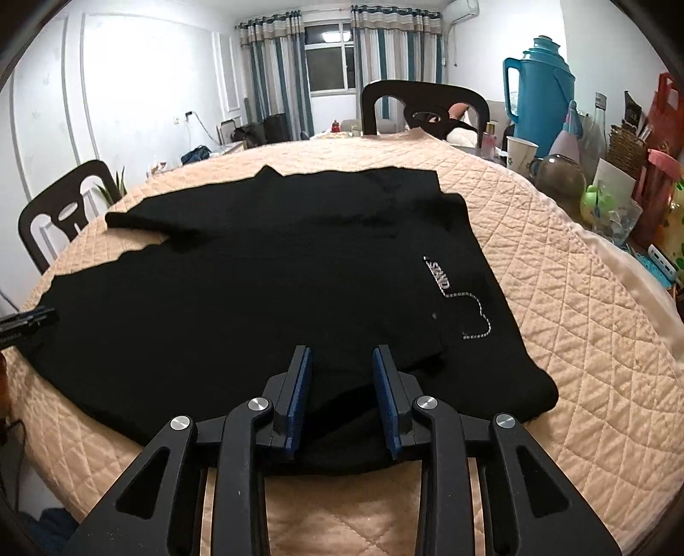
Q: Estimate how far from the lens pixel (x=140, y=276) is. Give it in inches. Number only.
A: 8.4
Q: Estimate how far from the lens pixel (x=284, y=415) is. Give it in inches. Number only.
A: 2.9
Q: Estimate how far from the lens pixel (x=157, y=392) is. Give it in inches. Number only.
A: 4.7
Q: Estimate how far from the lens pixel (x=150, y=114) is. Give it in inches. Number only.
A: 56.9
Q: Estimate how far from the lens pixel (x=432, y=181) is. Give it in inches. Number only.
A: 11.3
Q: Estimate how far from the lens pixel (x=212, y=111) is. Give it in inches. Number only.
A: 98.2
